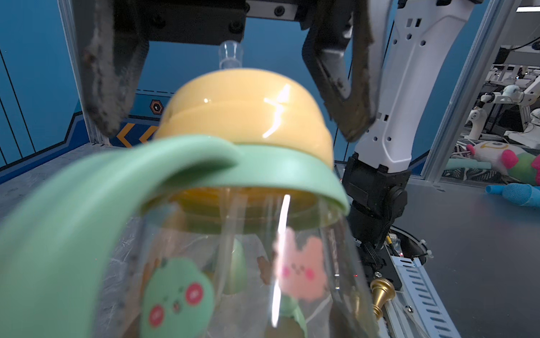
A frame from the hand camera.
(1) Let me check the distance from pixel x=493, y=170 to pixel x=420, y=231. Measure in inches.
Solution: ~16.5 inches.
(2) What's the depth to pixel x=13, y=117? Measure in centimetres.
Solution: ~51.1 centimetres.
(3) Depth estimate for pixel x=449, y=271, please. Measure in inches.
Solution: ~16.6 inches.
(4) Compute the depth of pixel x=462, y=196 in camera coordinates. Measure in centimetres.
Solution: ~66.7 centimetres.
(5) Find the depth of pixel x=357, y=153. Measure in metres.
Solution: ~0.388 metres.
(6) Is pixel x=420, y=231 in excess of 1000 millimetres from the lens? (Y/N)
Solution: N.
